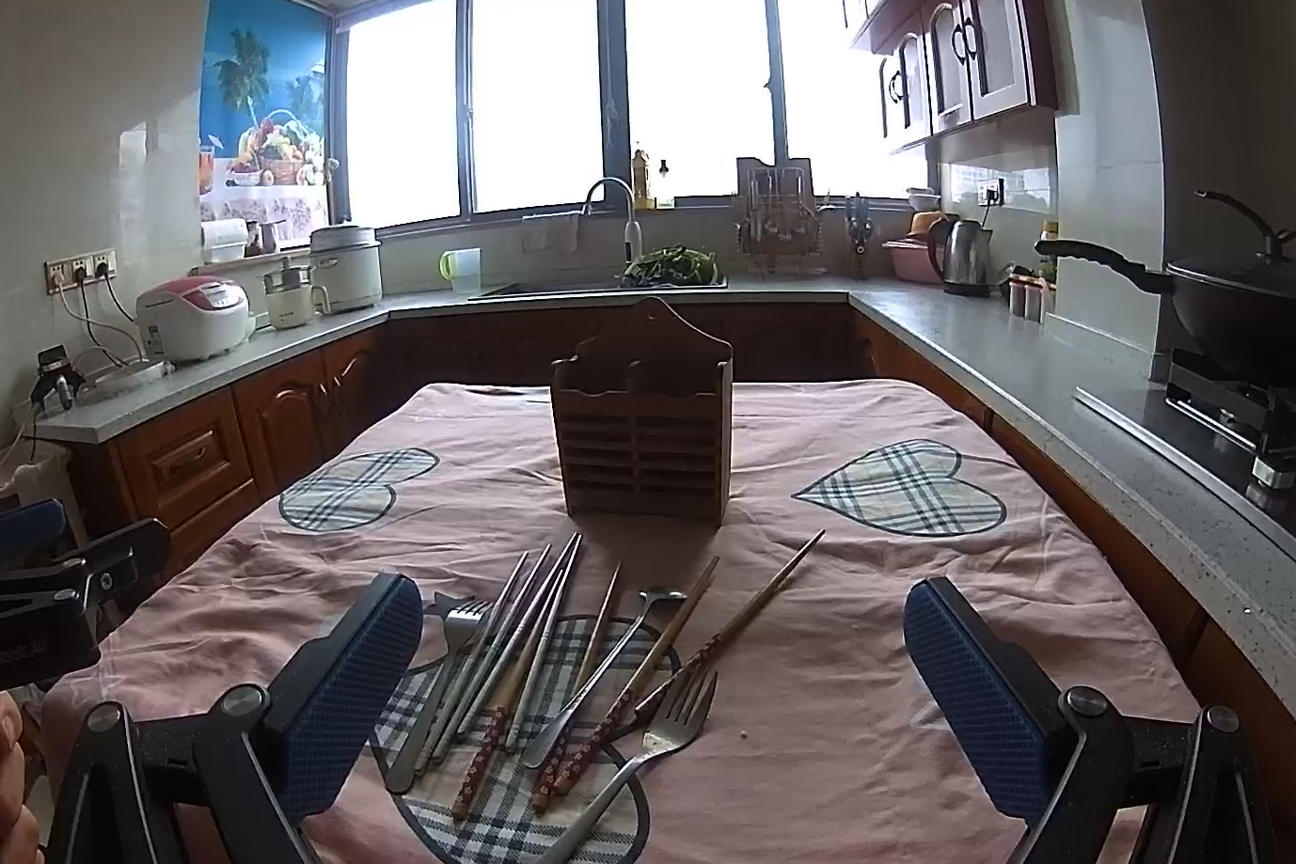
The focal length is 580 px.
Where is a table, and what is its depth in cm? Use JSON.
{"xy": [882, 799], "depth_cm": 21.4}
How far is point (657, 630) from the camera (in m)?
0.36
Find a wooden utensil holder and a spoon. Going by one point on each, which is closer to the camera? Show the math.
Wooden utensil holder: pixel (642, 423), depth ~ 48.0 cm
Spoon: pixel (548, 738), depth ~ 26.8 cm
Depths: 26.8 < 48.0
Closer to the camera: spoon
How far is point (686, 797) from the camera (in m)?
0.23
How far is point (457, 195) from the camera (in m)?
2.32
